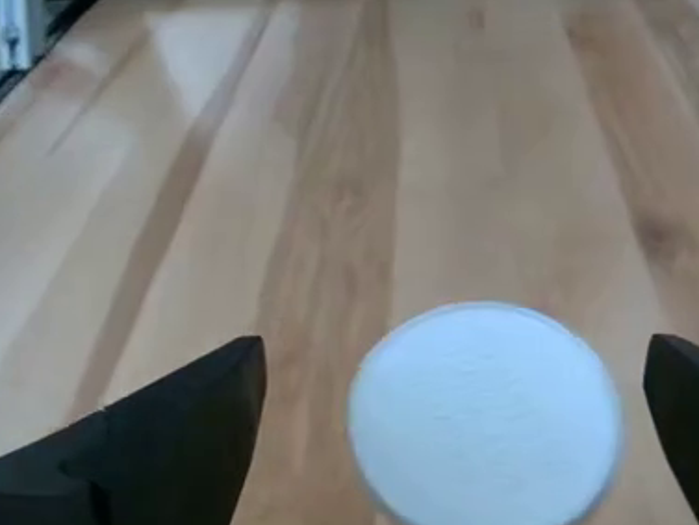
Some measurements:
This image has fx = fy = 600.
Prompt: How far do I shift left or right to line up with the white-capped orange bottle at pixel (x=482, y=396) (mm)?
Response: 3 mm right

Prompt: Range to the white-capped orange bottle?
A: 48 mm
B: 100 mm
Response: B

